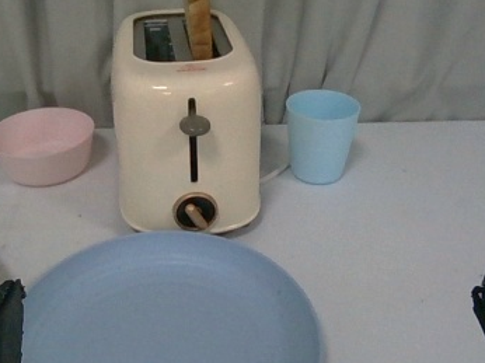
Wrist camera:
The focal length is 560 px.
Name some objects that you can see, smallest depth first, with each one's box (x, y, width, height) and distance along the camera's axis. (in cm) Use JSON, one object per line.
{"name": "cream toaster", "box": [111, 10, 151, 223], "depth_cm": 43.4}
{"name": "light blue cup", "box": [286, 90, 74, 95], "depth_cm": 56.4}

